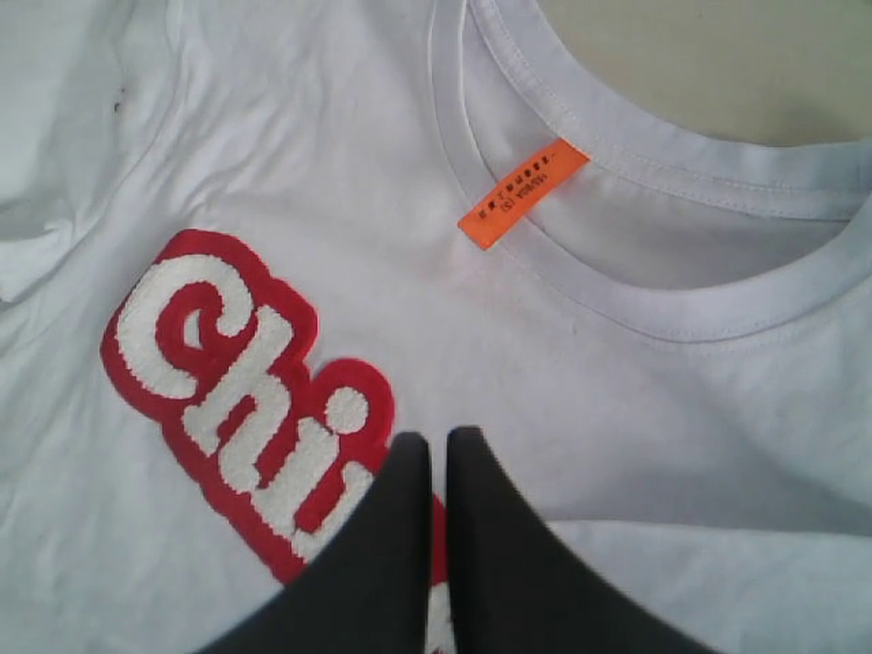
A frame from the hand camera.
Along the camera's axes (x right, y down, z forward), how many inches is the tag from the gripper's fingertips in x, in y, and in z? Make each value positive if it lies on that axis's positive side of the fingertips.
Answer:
(1.1, -2.8, 4.5)
